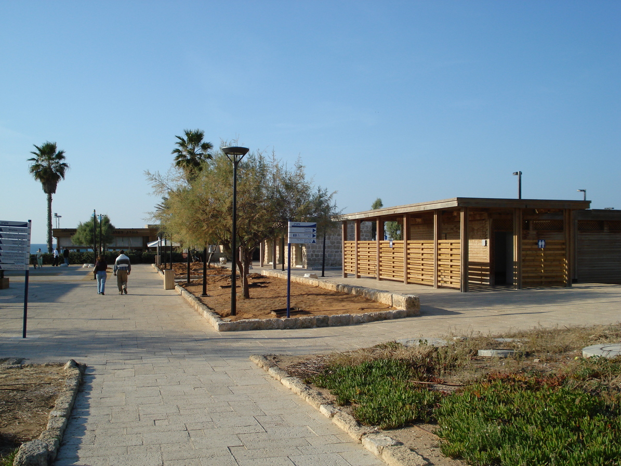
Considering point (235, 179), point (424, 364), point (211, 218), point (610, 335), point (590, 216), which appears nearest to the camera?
point (424, 364)

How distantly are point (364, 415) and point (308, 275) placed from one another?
63.6 feet

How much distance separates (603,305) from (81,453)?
12483 mm

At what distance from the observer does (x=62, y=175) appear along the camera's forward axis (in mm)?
45699

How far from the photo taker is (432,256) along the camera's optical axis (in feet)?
60.2

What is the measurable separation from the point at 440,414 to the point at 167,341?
6.32m

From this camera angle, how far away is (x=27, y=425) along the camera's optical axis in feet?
15.2

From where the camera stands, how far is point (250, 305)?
45.9ft

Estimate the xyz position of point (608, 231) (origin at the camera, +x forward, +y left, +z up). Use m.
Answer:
(20.43, -12.12, 0.05)

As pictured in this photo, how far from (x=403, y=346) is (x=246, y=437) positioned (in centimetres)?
358

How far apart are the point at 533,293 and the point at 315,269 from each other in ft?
56.8

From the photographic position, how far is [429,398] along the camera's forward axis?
4906mm

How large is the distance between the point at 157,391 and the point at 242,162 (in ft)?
33.7

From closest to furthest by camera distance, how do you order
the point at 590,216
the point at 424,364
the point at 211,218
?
the point at 424,364 → the point at 211,218 → the point at 590,216

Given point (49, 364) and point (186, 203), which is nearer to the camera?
point (49, 364)

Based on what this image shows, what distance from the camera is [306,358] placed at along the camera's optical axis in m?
7.51

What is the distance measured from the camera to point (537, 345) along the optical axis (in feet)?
23.3

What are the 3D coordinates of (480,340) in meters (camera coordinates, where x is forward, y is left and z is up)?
(7.51, -2.54, -1.60)

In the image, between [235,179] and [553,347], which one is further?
[235,179]

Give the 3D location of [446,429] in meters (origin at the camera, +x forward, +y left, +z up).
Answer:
(4.07, -1.10, -1.59)

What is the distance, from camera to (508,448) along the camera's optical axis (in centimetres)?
346

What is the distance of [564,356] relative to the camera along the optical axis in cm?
670
